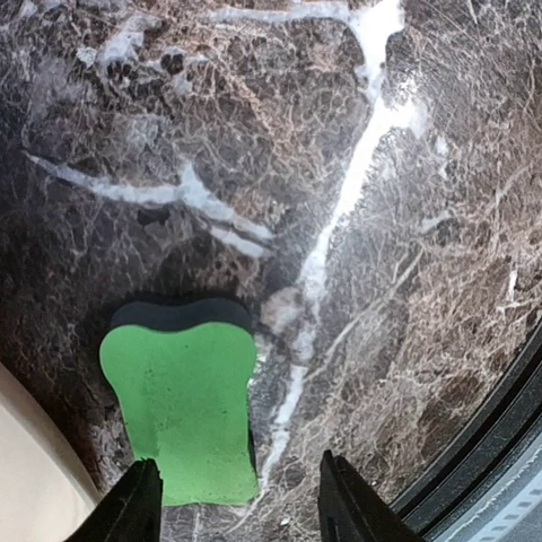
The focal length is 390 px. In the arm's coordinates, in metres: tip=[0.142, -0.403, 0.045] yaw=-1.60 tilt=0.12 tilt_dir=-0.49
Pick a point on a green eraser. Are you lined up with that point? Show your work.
Green eraser: pixel (178, 381)
Spot straight below the gripper: (237, 452)
Offset right in the image ≈ -0.014 m
Offset up in the image ≈ 0.027 m
Image right, in the arm's axes = (cos(yaw), sin(yaw)) = (cos(-1.60), sin(-1.60)) = (-0.029, -1.000)
Image up, in the arm's axes = (-sin(yaw), cos(yaw)) = (1.000, -0.029)
Move = offset right × image right + offset up × image up = -0.014 × (-0.029, -1.000) + 0.027 × (1.000, -0.029) = (0.027, 0.013) m
Target = tip + move = (0.142, -0.403) + (0.027, 0.013) = (0.169, -0.390) m
Length of the move = √(0.027² + 0.013²) = 0.030 m
Lined up (within 0.02 m)? 0.030 ≥ 0.02, so no
